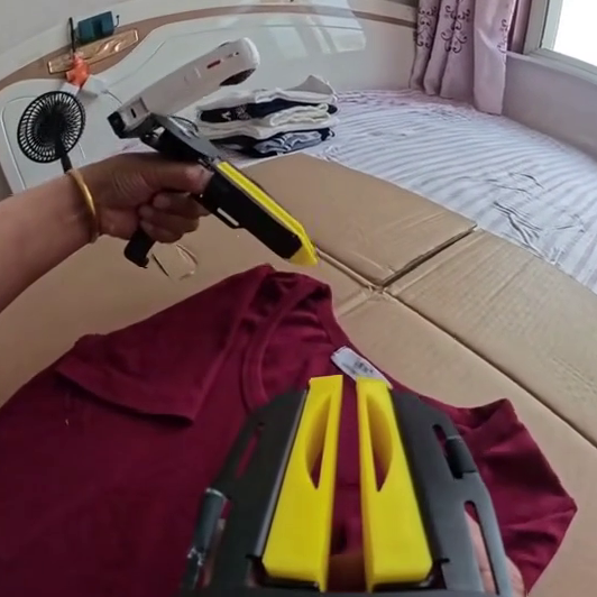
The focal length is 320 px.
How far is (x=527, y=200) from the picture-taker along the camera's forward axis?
0.877 metres

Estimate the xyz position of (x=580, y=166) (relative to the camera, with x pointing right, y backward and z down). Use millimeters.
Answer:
(1498, -1287, -865)

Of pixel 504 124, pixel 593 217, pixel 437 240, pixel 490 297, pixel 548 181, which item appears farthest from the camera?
pixel 504 124

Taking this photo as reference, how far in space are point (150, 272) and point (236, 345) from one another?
0.312m

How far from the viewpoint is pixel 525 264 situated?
1.847ft

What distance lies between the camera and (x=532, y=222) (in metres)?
0.762

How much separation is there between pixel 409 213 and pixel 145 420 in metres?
0.670

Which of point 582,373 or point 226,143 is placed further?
point 226,143

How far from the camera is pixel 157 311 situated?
1.747 feet

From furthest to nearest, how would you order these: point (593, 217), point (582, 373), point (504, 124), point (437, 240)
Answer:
point (504, 124)
point (593, 217)
point (437, 240)
point (582, 373)

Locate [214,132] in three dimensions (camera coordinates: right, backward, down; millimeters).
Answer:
(-348, -1226, -684)

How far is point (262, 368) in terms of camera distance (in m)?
0.404

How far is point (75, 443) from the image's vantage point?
0.340m

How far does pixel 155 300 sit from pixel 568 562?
2.356ft

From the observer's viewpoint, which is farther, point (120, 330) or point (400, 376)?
point (120, 330)

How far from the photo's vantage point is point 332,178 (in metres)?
0.887

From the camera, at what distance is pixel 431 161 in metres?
1.092

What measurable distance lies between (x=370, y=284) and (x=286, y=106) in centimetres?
91.1

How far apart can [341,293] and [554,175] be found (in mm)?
1332

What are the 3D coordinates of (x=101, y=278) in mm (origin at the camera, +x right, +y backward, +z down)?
(-431, -640, -64)

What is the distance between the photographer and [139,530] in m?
0.254

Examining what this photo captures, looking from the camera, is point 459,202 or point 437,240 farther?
point 459,202

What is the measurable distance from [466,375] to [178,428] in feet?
1.235
